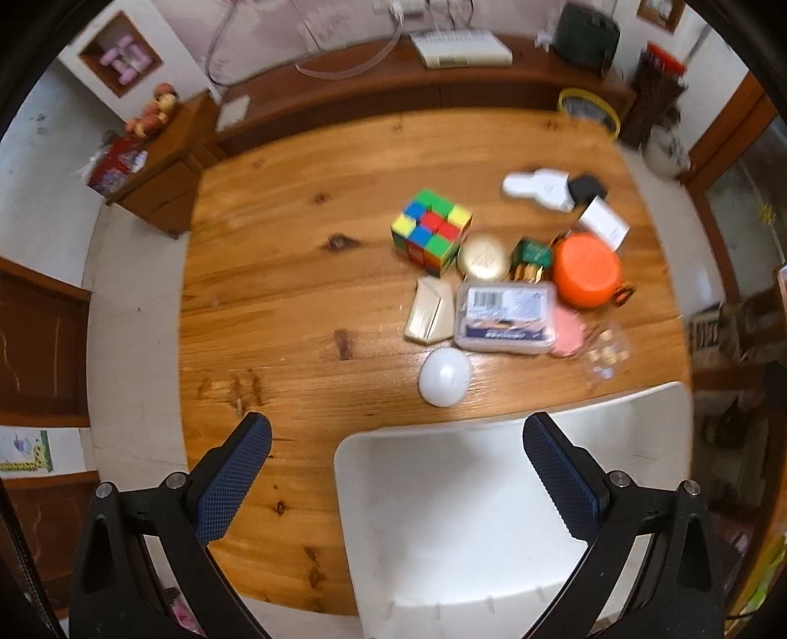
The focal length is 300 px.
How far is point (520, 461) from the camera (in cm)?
25.4
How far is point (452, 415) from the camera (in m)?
0.271
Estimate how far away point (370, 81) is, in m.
0.729
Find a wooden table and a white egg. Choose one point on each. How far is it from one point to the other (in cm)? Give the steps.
Wooden table: pixel (295, 235), depth ≈ 32.3 cm
White egg: pixel (444, 378), depth ≈ 25.7 cm
Difference across the image ≈ 21.6 cm
Depth difference = 32.3 - 25.7 = 6.6 cm
Total distance = √(difference across the image² + depth difference²) = √(21.6² + 6.6²) = 22.6 cm
